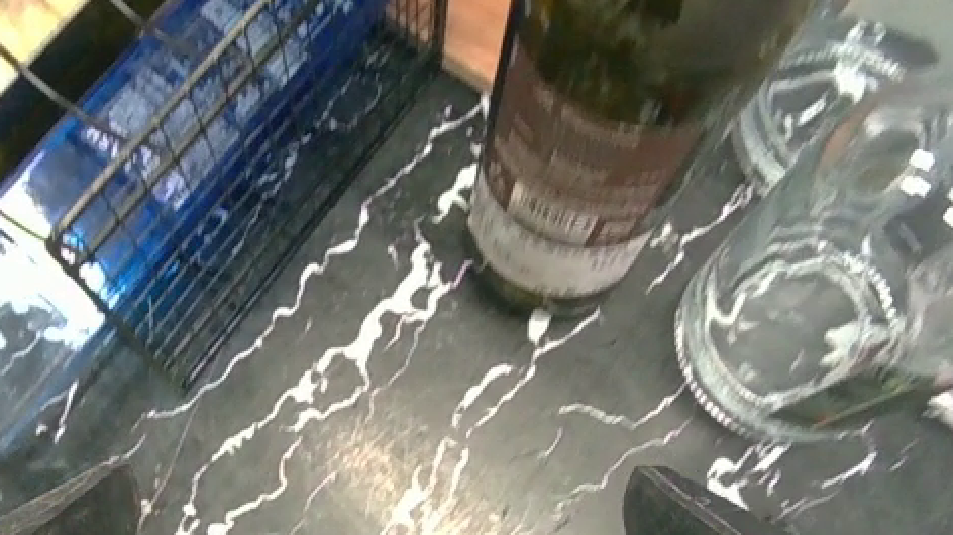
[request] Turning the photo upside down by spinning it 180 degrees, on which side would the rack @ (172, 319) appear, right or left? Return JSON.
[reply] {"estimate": "right"}
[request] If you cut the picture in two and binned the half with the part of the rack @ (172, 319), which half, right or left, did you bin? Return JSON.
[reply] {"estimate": "left"}
